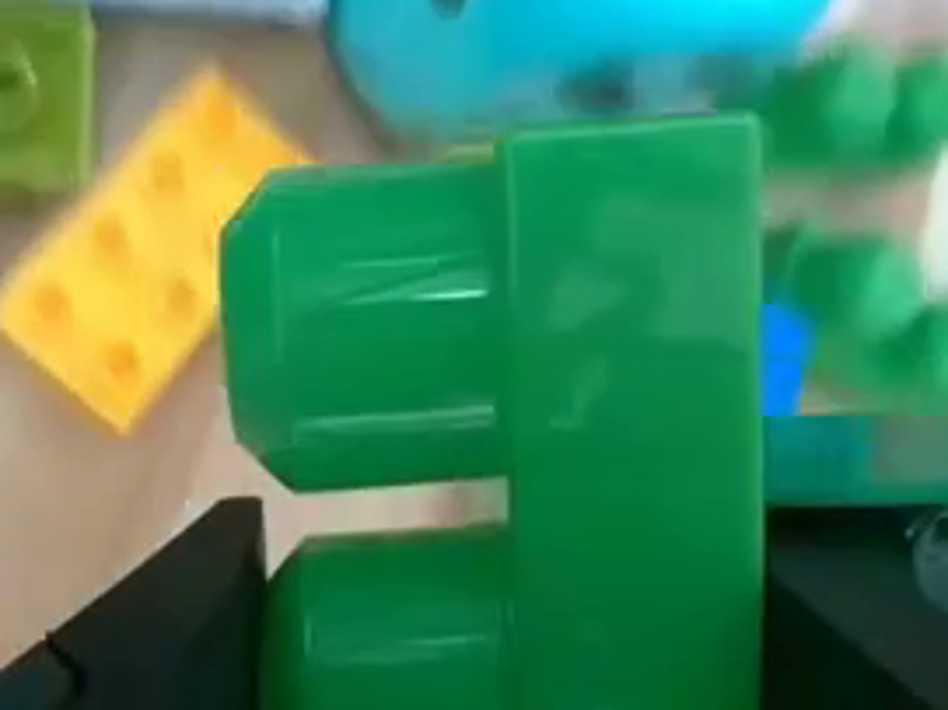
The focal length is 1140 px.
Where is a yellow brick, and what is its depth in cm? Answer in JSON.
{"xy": [106, 306], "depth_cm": 20.4}
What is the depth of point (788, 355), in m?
0.259
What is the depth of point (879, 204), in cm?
32.6
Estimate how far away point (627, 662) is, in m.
0.082
